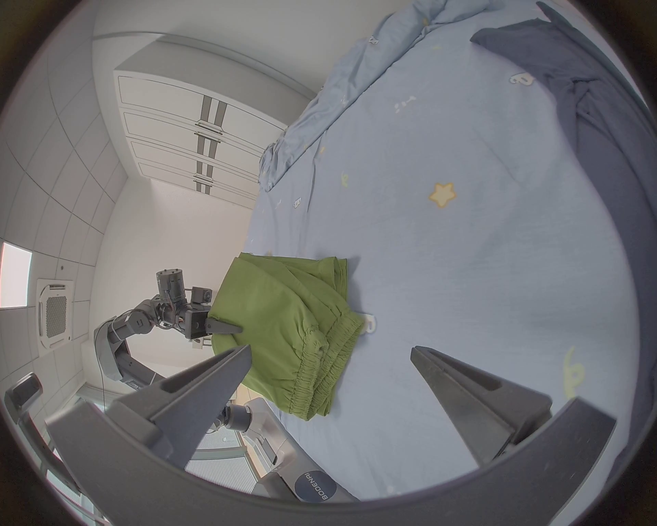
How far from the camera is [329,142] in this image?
0.481 metres

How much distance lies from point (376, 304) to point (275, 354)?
6.89 inches

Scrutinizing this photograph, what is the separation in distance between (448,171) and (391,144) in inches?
5.36

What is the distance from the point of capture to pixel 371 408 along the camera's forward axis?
0.187m

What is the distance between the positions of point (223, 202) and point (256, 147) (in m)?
1.379

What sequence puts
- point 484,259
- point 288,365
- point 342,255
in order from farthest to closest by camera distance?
point 342,255 > point 288,365 > point 484,259

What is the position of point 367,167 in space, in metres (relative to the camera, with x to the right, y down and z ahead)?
(0.077, -0.182, 0.310)

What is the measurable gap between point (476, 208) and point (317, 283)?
0.228 m

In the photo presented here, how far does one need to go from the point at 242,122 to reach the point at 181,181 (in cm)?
137.8

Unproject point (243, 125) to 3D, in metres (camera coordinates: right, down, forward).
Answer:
(-0.627, -1.027, 1.039)

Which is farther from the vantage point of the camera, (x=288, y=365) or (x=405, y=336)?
(x=288, y=365)

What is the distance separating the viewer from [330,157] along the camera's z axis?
0.446 metres

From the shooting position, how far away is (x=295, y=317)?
252 millimetres

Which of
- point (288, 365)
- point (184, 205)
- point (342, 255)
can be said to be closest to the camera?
point (288, 365)

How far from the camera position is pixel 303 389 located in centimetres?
22.5

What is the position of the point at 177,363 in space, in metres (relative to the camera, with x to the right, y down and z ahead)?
(-2.753, 1.832, 2.334)

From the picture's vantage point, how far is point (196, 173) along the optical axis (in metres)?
1.555

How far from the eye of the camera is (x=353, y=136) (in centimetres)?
37.9

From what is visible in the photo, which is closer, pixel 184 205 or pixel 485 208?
pixel 485 208

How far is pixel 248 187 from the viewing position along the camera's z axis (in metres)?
1.861

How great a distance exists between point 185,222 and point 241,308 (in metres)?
2.815

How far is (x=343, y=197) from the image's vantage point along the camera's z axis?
1.149 ft
